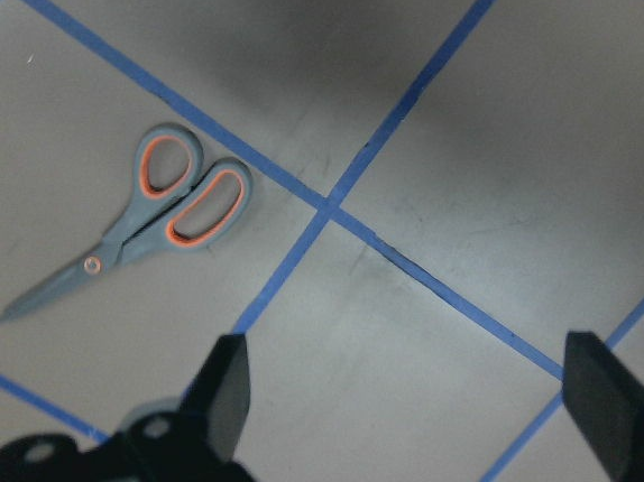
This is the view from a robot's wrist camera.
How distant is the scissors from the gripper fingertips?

23.7 centimeters

